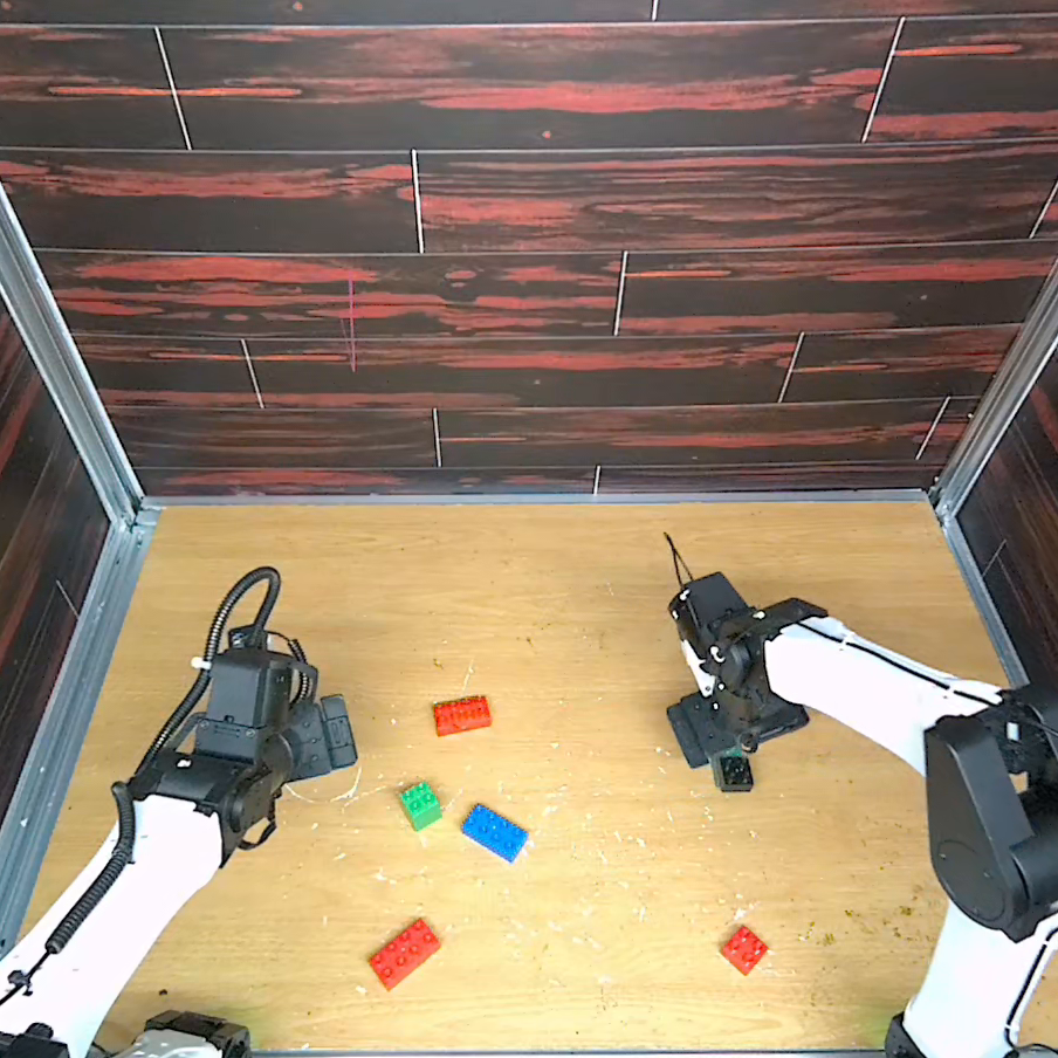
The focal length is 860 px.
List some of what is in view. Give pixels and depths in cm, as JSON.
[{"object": "blue lego brick", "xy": [507, 839], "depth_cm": 89.4}, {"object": "green small lego brick", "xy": [423, 806], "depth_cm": 89.8}, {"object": "red lego brick", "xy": [402, 957], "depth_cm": 82.2}, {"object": "red lego brick", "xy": [451, 716], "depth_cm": 98.6}, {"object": "red small lego brick", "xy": [742, 948], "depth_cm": 82.6}]
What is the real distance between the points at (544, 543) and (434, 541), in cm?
15.1
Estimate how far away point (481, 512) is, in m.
1.23
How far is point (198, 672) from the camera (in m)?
0.66
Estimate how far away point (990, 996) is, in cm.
57.2
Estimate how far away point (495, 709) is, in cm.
101.4
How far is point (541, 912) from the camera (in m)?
0.87
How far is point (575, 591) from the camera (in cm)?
112.7
